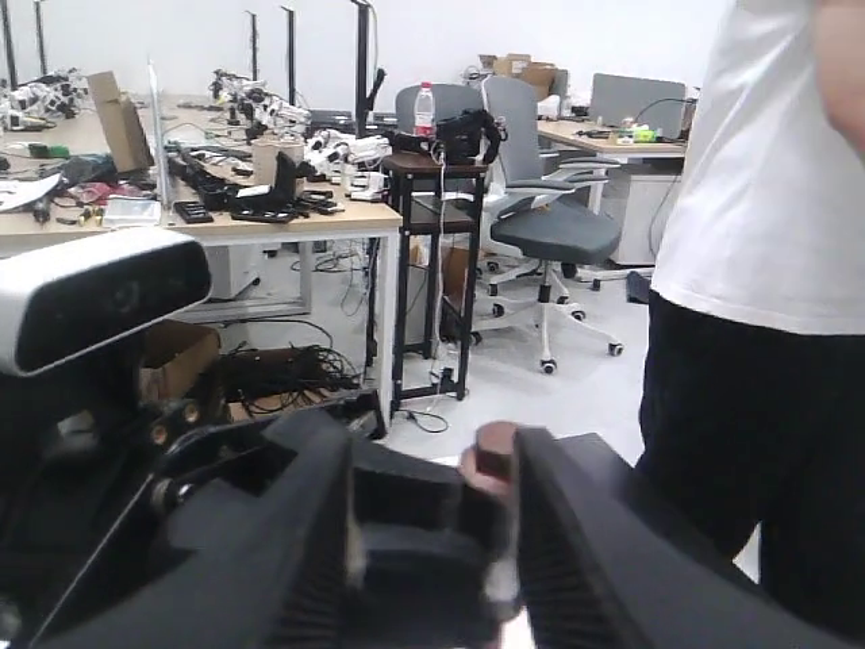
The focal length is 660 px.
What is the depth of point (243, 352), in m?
2.157
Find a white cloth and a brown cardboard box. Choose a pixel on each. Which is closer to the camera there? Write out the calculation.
White cloth: pixel (764, 239), depth ≈ 64.7 cm
Brown cardboard box: pixel (118, 115), depth ≈ 189.3 cm
Compare the depths: 64.7 < 189.3
Closer: white cloth
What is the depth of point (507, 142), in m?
2.465
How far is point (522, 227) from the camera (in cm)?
263.0
